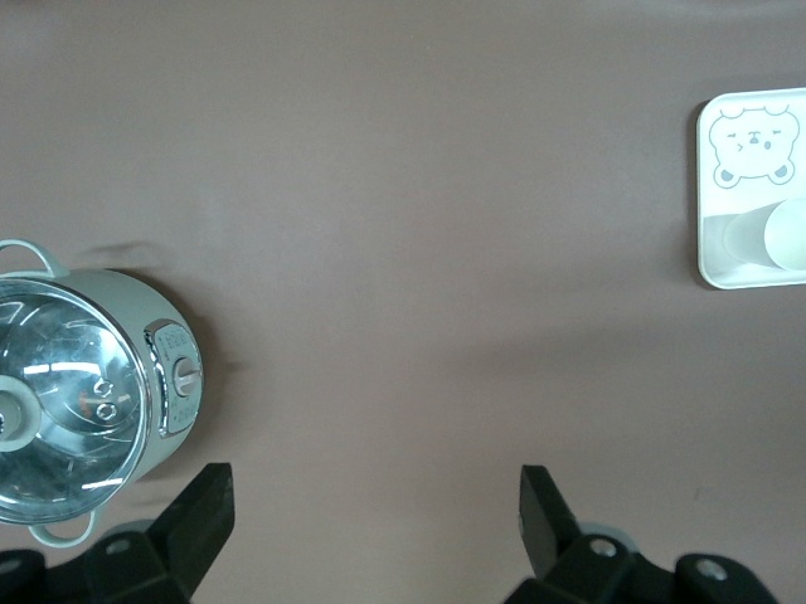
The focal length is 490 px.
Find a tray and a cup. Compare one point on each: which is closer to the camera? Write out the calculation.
Tray: at (708, 189), depth ≈ 56.4 cm
Cup: at (787, 237), depth ≈ 50.7 cm
Comparison: 50.7 < 56.4
Closer to the camera: cup
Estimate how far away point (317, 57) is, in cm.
55.6
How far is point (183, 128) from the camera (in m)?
0.566
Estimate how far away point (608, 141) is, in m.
0.563
